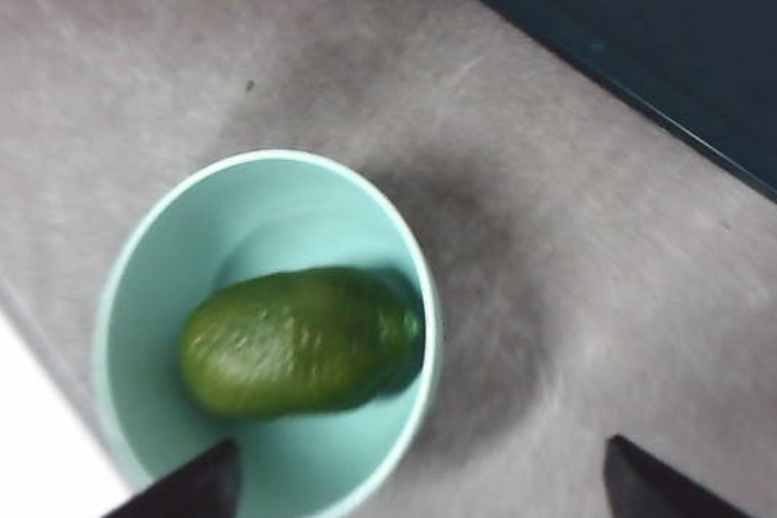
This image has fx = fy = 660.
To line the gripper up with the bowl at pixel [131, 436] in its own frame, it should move 0.094 metres to the left and 0.046 metres down.
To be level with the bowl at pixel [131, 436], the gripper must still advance 0.079 metres.
